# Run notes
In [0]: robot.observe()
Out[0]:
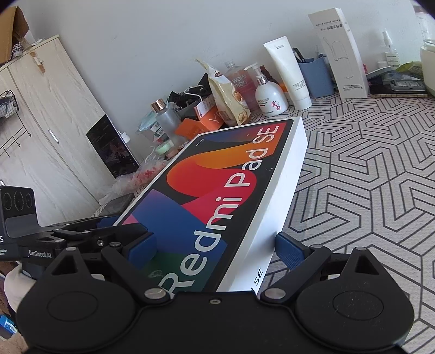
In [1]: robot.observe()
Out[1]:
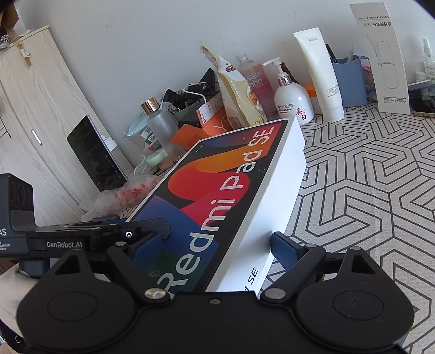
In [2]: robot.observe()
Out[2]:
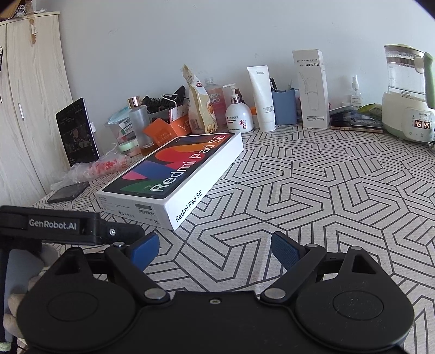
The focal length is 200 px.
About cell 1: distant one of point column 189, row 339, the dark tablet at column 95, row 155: dark tablet at column 95, row 155
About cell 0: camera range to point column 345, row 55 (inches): 11
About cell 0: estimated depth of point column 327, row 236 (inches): 7
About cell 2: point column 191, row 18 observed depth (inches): 20
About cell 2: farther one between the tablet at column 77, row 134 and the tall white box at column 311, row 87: tablet
